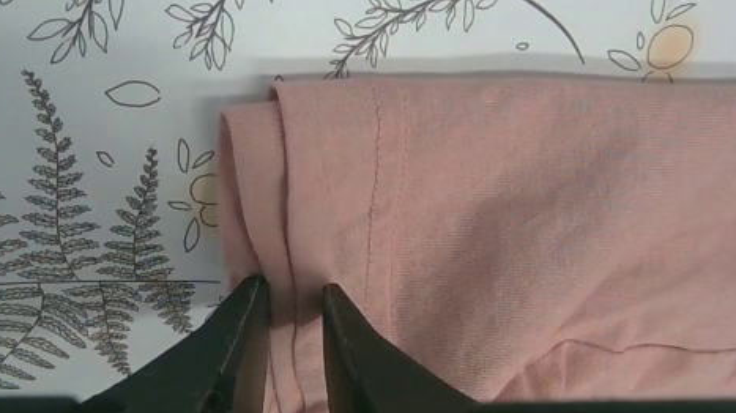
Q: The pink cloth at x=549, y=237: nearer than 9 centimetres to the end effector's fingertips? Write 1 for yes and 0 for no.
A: 1
